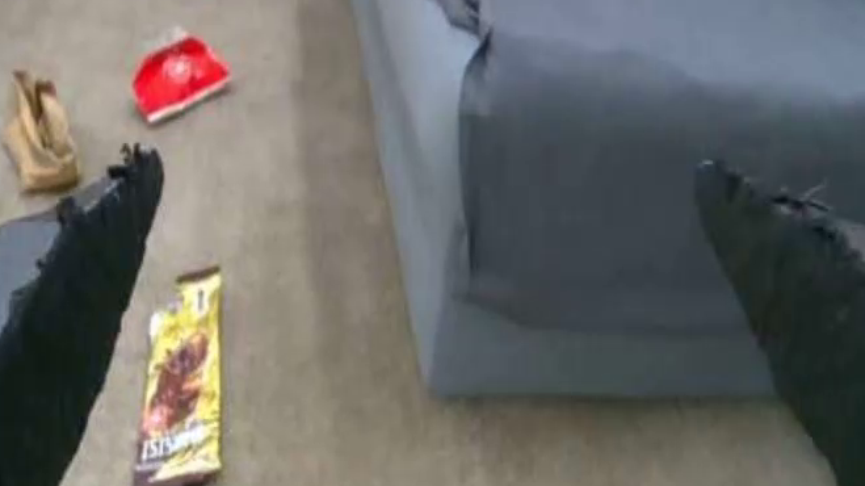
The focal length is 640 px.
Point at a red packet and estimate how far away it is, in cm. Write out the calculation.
Location: (181, 74)
Endpoints: (136, 101), (212, 51)
Span in pixels = √((212 − 136)² + (101 − 51)²) = 91 px
Actual span ≈ 14.4 cm
Distance from the camera = focal length × actual span / span in pixels = 640 × 14.4 / 91 = 101.3 cm
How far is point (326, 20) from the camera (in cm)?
133.2
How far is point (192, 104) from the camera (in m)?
1.03
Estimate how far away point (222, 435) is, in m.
0.61
